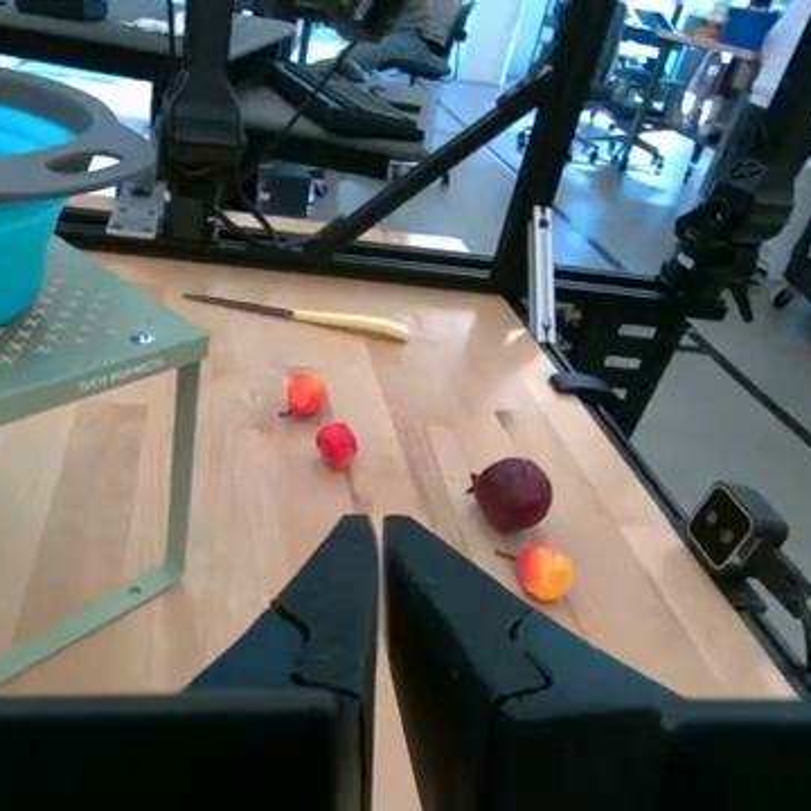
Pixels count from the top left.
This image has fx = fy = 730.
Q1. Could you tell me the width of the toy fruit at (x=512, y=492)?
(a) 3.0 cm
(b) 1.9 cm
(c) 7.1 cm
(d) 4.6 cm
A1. d

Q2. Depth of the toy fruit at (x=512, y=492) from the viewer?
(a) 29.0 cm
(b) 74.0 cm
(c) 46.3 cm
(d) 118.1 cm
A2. c

